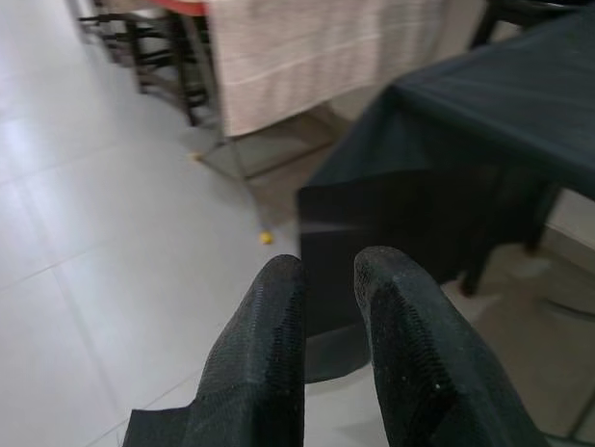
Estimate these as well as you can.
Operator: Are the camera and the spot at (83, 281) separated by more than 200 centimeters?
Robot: no
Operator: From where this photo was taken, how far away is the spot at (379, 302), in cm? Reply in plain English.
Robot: The depth is 8.1 centimeters.
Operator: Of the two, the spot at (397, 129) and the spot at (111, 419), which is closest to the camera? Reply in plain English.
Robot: The spot at (397, 129).
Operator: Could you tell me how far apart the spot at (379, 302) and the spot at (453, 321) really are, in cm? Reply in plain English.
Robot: Best guess: 1.8 centimeters.
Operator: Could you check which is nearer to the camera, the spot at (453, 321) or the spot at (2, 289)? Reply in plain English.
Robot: The spot at (453, 321) is nearer the lens.
